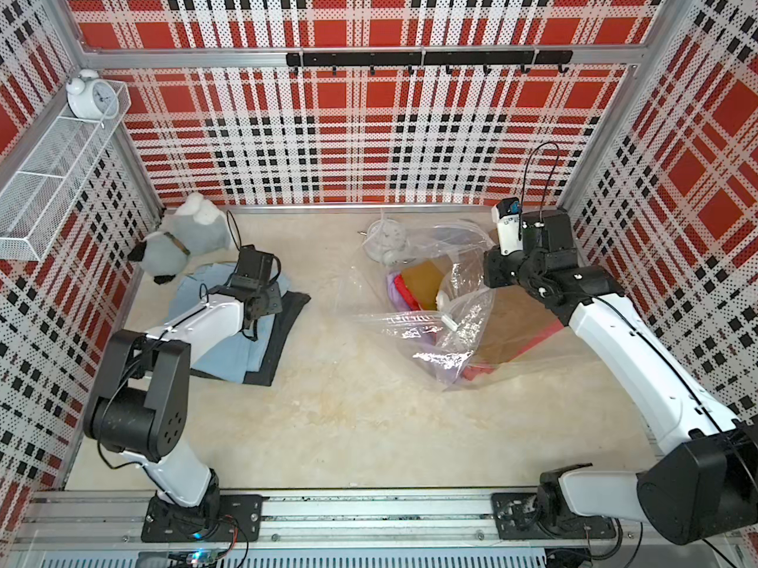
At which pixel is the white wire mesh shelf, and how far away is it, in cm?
(24, 223), 69.8 cm
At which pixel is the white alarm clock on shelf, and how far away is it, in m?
(90, 97), 0.811 m
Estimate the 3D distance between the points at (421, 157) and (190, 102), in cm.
60.5
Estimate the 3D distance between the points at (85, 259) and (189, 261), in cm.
23.7
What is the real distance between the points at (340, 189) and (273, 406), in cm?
63.6
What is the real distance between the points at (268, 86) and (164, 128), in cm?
29.5
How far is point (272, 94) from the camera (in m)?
1.016
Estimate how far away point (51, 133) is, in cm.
78.4
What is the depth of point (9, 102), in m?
0.738
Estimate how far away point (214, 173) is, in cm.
119.6
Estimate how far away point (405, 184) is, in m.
1.262
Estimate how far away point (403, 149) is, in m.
1.156
